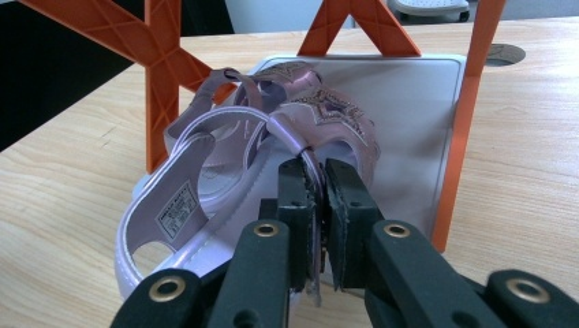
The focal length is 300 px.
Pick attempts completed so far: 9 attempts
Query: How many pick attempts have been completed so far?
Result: 9 attempts
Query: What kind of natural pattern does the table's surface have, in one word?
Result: Woodgrain
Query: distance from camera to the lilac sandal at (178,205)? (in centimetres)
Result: 14.2 cm
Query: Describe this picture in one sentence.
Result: A black robot gripper holds the strap of a shiny lilac sandal in an orange-framed holder with a pale base, on a light wooden table.
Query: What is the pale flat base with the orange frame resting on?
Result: It is resting on the wooden table.
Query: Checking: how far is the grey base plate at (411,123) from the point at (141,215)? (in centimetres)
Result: 20.6 cm
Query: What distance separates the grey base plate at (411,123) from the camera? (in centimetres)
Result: 23.8 cm
